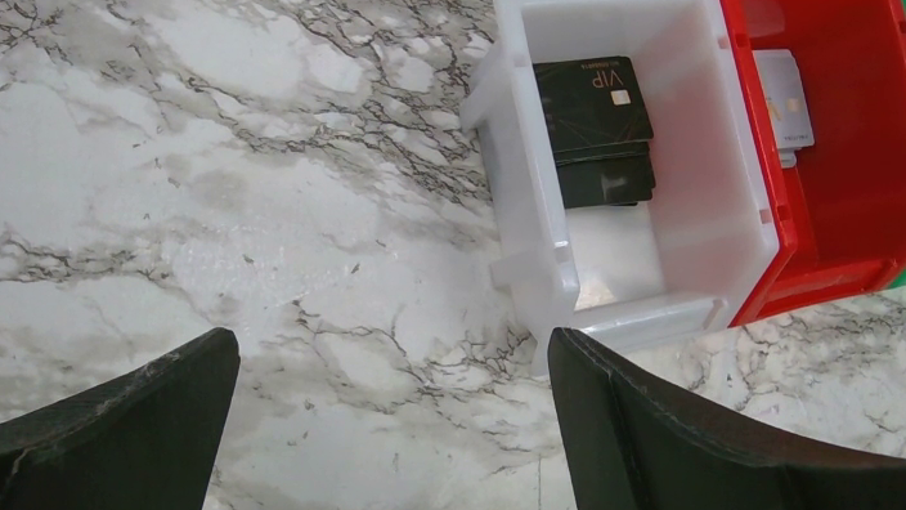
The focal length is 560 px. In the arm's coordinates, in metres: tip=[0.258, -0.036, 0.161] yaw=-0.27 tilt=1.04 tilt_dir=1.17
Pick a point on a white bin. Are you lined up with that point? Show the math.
White bin: at (638, 273)
Going straight down, the gripper lands at: (343, 350)
Gap right in the picture ≈ 0.175 m
Gap up in the picture ≈ 0.046 m
Picture right, in the arm's axes = (cos(yaw), sin(yaw)) = (cos(-0.27), sin(-0.27)) = (0.964, -0.267)
Picture up, in the arm's axes = (-sin(yaw), cos(yaw)) = (0.267, 0.964)
Move = gap right × picture right + gap up × picture up = 0.175 × (0.964, -0.267) + 0.046 × (0.267, 0.964) = (0.181, -0.002) m
Goal = tip + move = (0.258, -0.036) + (0.181, -0.002) = (0.439, -0.038) m
Distance to move = √(0.181² + (-0.002)²) = 0.181 m
Lined up (within 0.02 m)? 0.181 ≥ 0.02, so no
